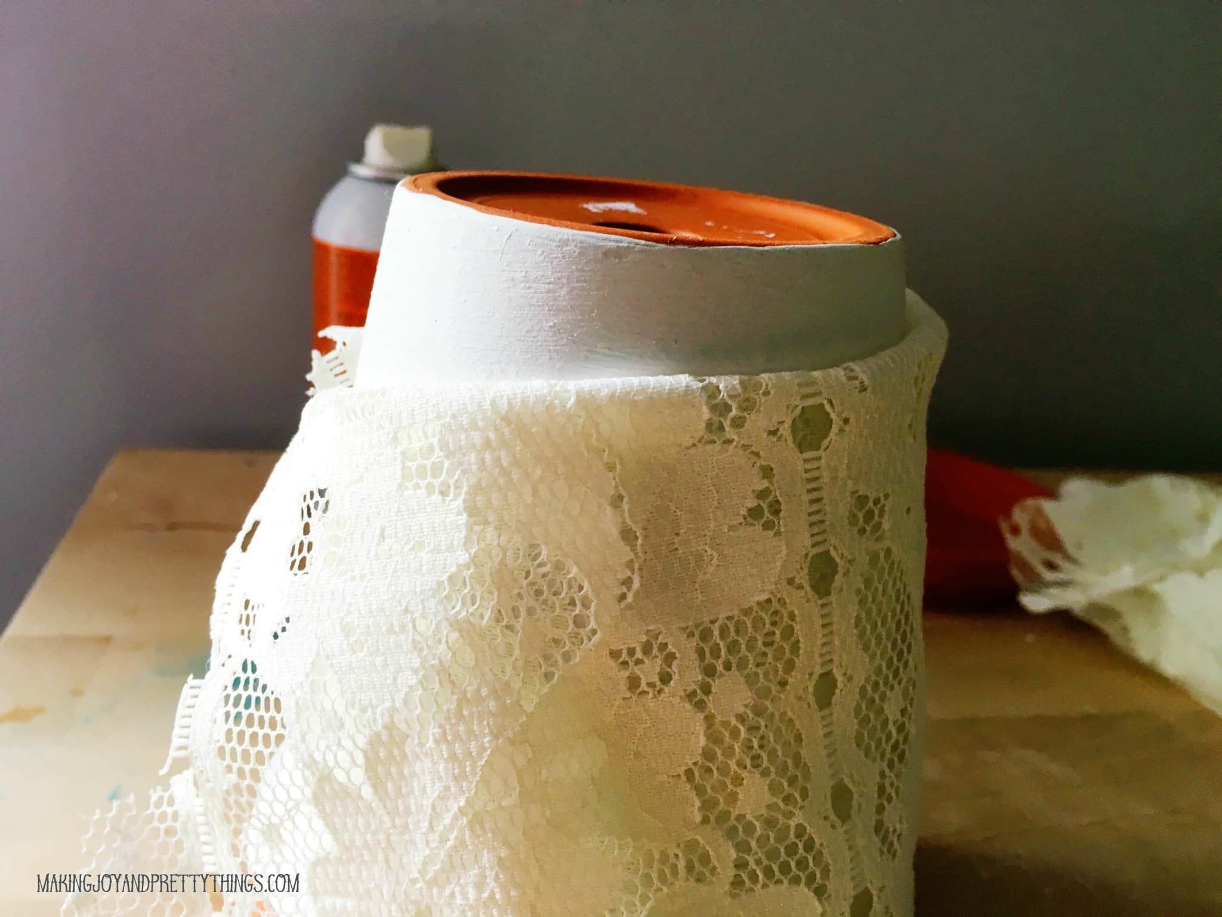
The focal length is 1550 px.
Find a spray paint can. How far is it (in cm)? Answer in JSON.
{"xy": [362, 222], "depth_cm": 60.1}
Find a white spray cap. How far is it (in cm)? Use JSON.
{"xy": [400, 148], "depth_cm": 59.9}
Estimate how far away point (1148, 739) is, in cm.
53.5
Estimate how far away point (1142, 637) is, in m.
0.58
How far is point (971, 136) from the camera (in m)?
0.69
